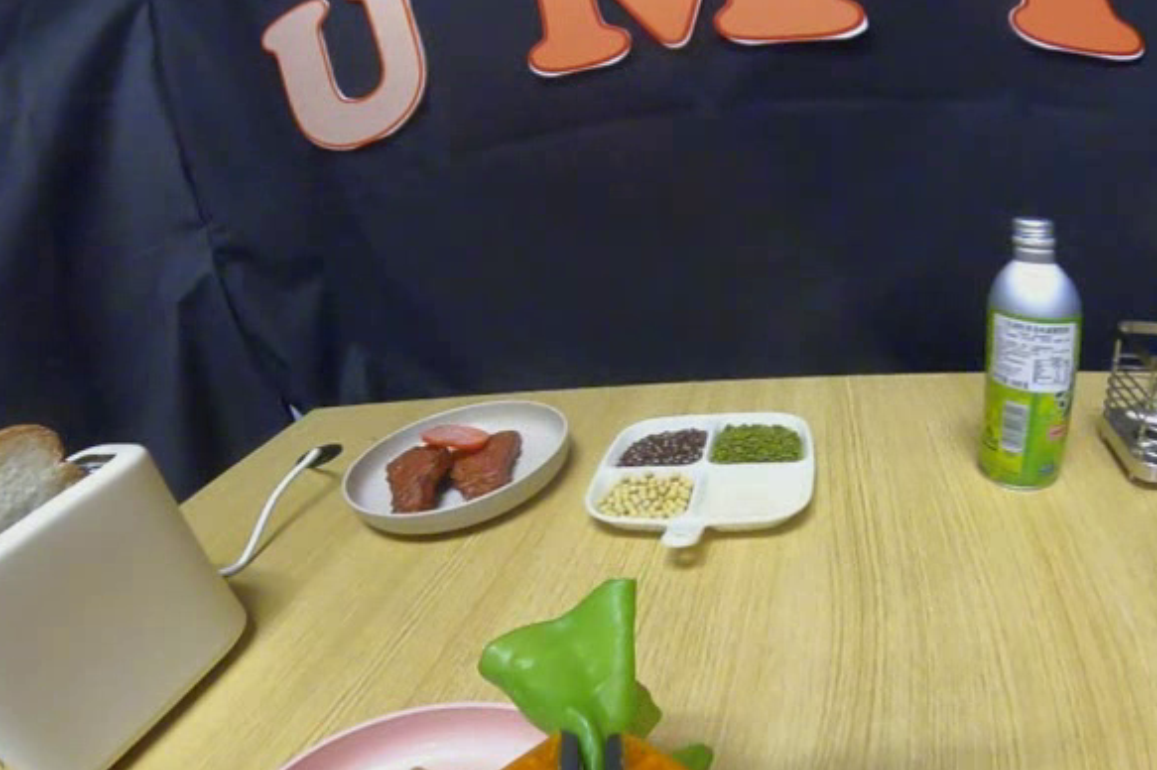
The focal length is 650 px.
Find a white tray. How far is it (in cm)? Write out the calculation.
Position in the image: (749, 495)
Edges: (591, 486), (815, 473)
Size in pixels = √((815 - 591)² + (486 - 473)²) = 224 px
Real size ≈ 16.1 cm
Distance = focal length × real size / size in pixels = 650 × 16.1 / 224 = 46.7 cm
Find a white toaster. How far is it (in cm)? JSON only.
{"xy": [62, 634], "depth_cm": 25.7}
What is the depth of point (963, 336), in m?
0.60
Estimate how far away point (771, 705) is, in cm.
28.1
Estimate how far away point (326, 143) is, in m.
0.77
